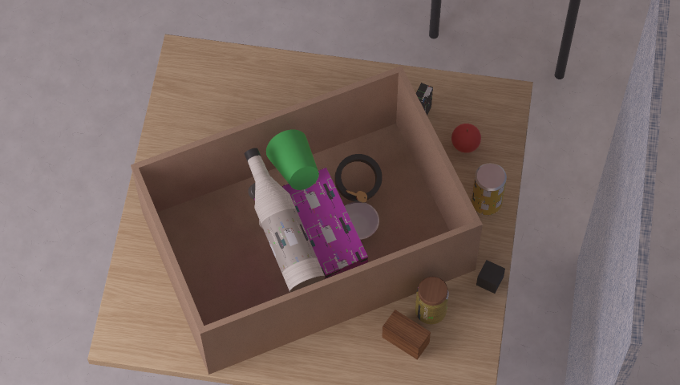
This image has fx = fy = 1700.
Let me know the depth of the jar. 11.2 ft from the camera.
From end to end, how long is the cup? Roughly 0.4 ft.
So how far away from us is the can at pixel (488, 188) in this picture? 11.6 ft.
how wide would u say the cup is Close to 0.3 ft.
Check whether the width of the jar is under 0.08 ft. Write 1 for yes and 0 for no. 0
